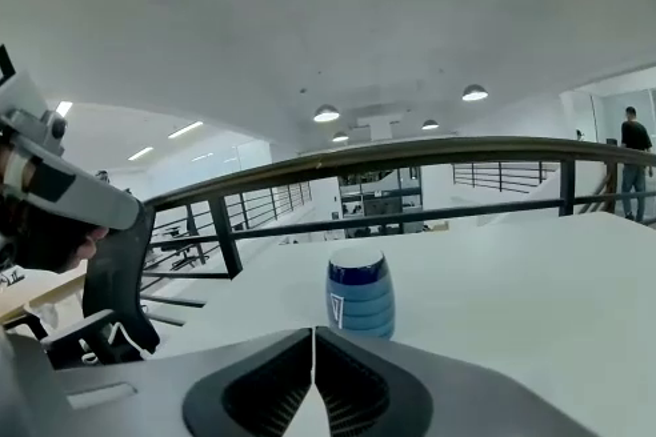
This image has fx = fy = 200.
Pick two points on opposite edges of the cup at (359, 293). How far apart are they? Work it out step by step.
Real size ≈ 6.8 cm
Edge pixels: (326, 293), (394, 293)
Size in pixels = 394 - 326 = 68 px
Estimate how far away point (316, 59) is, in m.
2.905
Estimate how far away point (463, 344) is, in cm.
17.0
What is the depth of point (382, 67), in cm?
350.7
